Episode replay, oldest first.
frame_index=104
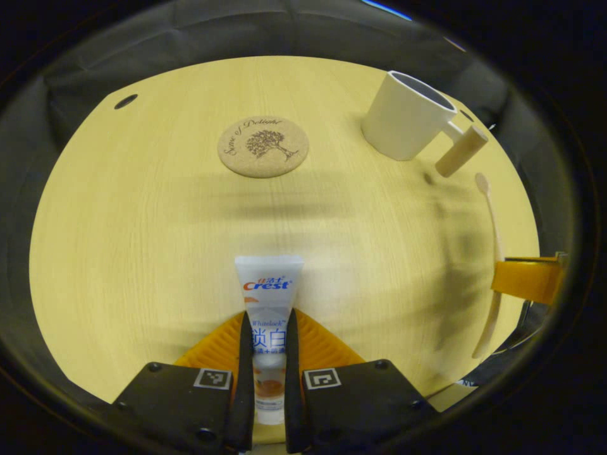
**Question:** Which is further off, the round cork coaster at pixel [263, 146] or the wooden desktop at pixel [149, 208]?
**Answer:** The round cork coaster.

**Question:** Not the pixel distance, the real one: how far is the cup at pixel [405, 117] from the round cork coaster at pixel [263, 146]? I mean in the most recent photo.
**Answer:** Roughly 152 millimetres.

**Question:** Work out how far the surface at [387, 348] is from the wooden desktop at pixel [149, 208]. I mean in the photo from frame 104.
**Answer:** Roughly 276 millimetres.

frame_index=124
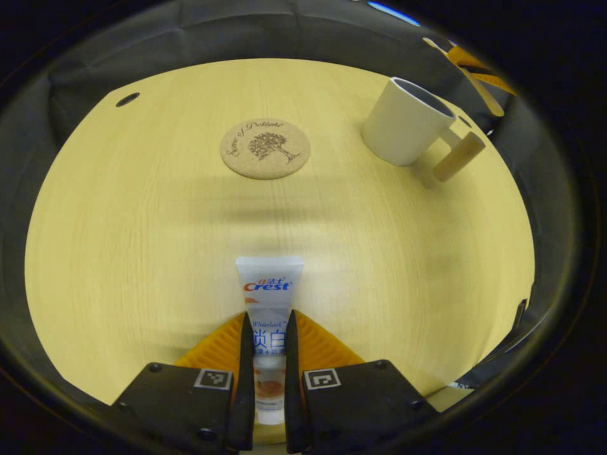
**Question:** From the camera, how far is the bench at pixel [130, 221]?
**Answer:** Roughly 144 millimetres.

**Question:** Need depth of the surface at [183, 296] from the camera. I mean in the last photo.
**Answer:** Roughly 135 millimetres.

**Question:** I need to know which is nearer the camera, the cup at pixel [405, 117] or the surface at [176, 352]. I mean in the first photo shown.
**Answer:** The surface at [176, 352].

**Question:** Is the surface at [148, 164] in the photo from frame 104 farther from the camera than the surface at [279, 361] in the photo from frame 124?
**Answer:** Yes.

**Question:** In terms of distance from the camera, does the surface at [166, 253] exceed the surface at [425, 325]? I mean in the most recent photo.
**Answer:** No.

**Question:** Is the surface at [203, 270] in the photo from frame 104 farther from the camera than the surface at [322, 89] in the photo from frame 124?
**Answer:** No.

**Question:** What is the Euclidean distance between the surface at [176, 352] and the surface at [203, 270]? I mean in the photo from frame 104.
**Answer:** Roughly 93 millimetres.

